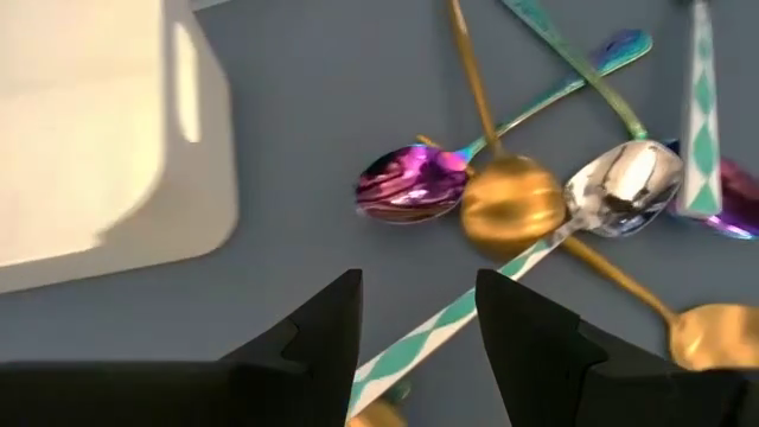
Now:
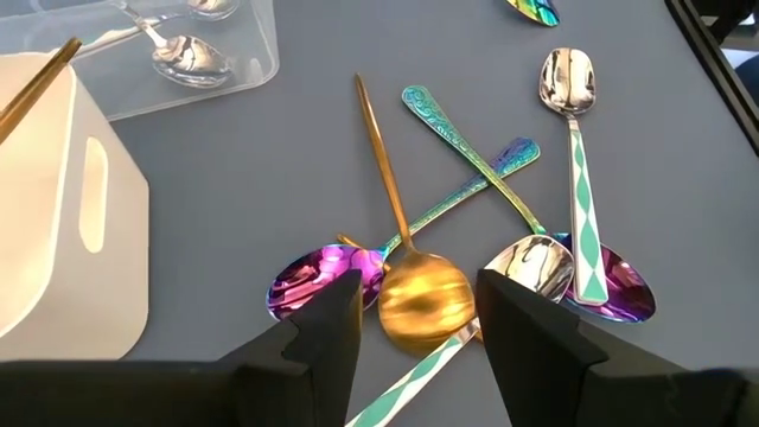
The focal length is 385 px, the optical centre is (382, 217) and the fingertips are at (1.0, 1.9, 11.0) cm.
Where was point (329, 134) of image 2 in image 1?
[408, 26]
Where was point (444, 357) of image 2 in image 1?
[529, 262]
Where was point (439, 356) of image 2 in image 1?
[525, 260]
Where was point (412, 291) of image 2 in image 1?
[497, 195]
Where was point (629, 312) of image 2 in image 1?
[742, 228]
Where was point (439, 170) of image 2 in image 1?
[531, 66]
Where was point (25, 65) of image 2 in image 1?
out of view
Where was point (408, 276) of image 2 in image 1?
[494, 180]
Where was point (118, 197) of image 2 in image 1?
[206, 89]
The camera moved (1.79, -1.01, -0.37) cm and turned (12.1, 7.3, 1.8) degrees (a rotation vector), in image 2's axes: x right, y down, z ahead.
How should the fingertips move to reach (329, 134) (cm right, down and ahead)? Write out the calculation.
Match in image 1: (408, 26)
Lens distortion: small
Without the rotation = (408, 26) rotated by (-12.1, -7.3, -1.8) degrees = (354, 119)
Shift in x = 354 - 329 = 25 px
Pixels from centre = 354 - 382 = -28 px
Depth = (focal length * move right - pixels from centre * move ahead) / shift = (385 * 1.79 - (-28) * (-0.37)) / 25 = (689.15 - 10.36) / 25 = 678.79 / 25 = 27.2 cm
Right of the camera = (x - centre x) * depth / focal length = (329 - 382) * 27.2 / 385 = -3.7 cm
Down from the camera = (y - centre y) * depth / focal length = (134 - 217) * 27.2 / 385 = -5.9 cm
Offset = (right, down, depth) - fingertips = (-3.7, -5.9, 27.2) - (1.0, 1.9, 11.0) = (-4.7, -7.8, 16.2) cm
Between the fingers? no
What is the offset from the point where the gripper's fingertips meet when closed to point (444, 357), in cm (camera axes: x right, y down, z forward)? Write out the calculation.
Match in image 1: (529, 262)
Lens distortion: small
Without the rotation = (529, 262) rotated by (-12.1, -7.3, -1.8) degrees = (483, 340)
Shift in x = 483 - 444 = 39 px
Pixels from centre = 483 - 382 = 101 px
Depth = (focal length * move right - pixels from centre * move ahead) / shift = (385 * 1.79 - 101 * (-0.37)) / 39 = (689.15 - (-37.37)) / 39 = 726.52 / 39 = 18.6 cm
Right of the camera = (x - centre x) * depth / focal length = (444 - 382) * 18.6 / 385 = 3.0 cm
Down from the camera = (y - centre y) * depth / focal length = (357 - 217) * 18.6 / 385 = 6.8 cm
Offset = (right, down, depth) - fingertips = (3.0, 6.8, 18.6) - (1.0, 1.9, 11.0) = (2.0, 4.9, 7.6) cm
Between the fingers? no
